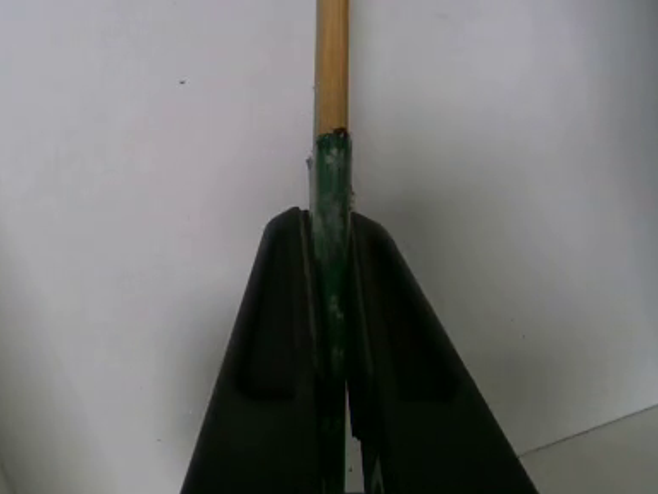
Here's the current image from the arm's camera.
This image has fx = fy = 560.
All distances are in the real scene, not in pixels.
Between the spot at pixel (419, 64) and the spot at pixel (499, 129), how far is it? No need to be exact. approximately 3 centimetres
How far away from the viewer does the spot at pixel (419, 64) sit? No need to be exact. approximately 17 centimetres
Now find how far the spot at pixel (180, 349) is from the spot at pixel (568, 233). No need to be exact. approximately 14 centimetres
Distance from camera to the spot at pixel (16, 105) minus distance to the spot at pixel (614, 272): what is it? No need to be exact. approximately -4 centimetres
